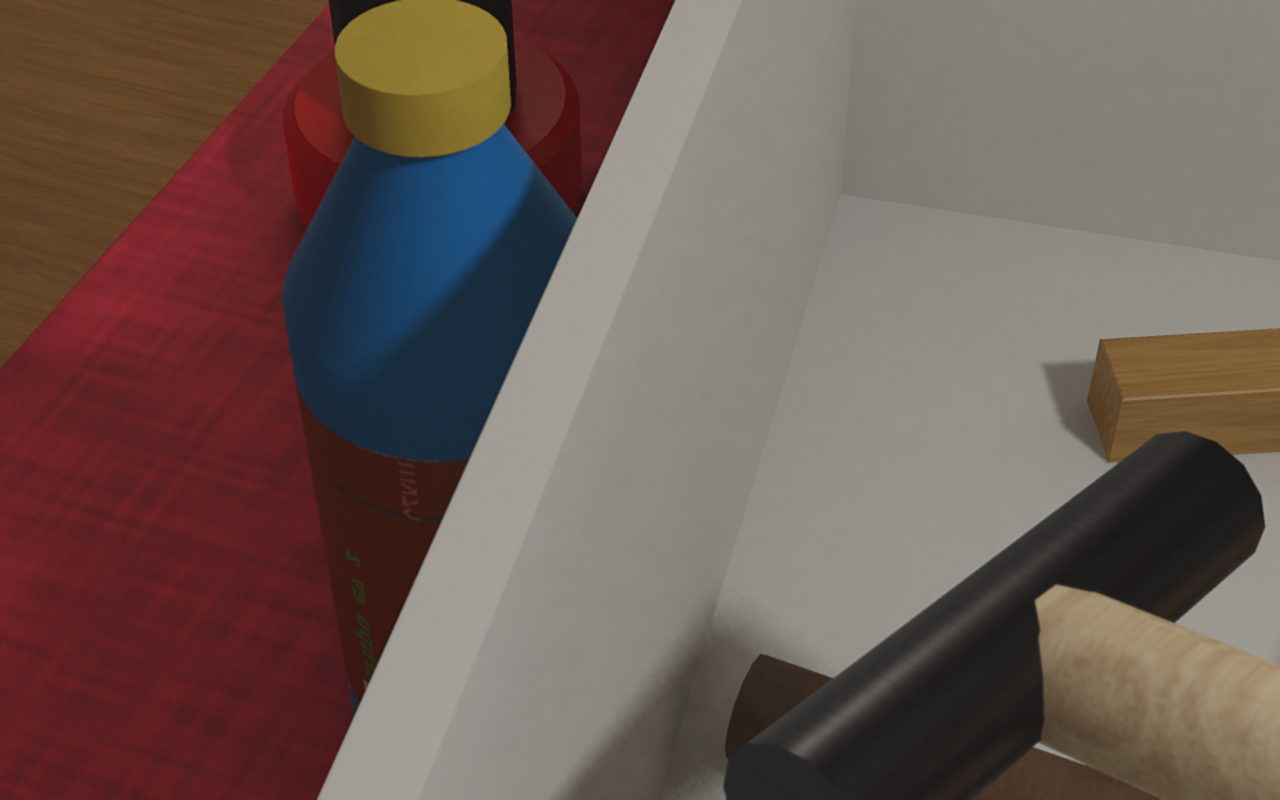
(1) is pixel x=1187, y=622 closer than 60 cm to the camera
Solution: yep
(2) From where this photo was taken, how far away is pixel x=989, y=313? [cm]
Solution: 56.1 cm
(3) How far does the camera sit from pixel x=13, y=143? [cm]
Solution: 171.7 cm
(4) Roughly how far is pixel x=928, y=259 from pixel x=1014, y=447 in the actual scene? [cm]
Solution: 7.8 cm
(5) how far away is pixel x=13, y=143 from pixel x=989, y=313
[cm]
Solution: 133.6 cm
